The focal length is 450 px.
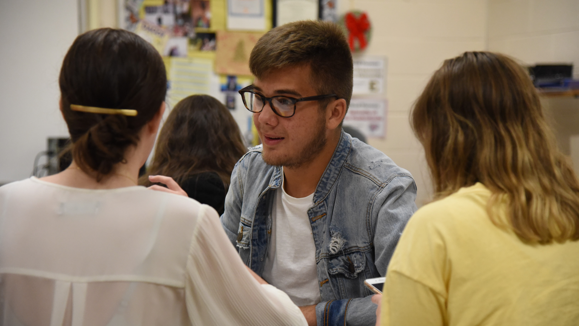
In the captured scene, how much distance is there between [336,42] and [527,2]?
223cm

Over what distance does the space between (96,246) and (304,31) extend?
892 millimetres

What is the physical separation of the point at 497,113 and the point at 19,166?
112 inches

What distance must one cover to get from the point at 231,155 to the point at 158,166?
33 centimetres

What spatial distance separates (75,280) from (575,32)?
291 centimetres

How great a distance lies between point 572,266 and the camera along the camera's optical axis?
2.52ft

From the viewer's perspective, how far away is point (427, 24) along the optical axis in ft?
11.1

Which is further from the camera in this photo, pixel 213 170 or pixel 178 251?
pixel 213 170

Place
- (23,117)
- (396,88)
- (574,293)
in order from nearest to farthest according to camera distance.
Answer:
(574,293)
(23,117)
(396,88)

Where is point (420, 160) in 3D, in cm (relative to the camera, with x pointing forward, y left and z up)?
(345, -100, 2)

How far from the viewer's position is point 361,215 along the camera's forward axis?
4.29ft

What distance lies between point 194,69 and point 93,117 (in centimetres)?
243

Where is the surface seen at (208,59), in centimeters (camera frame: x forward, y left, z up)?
(314, 57, 72)

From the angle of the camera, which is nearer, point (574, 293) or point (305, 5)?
point (574, 293)

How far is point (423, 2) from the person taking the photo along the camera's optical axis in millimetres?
3342

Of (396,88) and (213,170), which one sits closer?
(213,170)

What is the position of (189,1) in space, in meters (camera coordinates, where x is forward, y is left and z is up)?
(3.06, 0.68, 1.09)

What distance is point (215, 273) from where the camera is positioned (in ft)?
2.77

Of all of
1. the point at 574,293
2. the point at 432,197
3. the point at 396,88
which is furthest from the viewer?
the point at 396,88

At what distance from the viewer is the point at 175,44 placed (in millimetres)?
3096

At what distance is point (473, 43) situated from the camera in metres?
3.45

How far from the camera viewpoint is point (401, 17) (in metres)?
3.32

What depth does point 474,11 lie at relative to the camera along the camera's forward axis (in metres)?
3.41
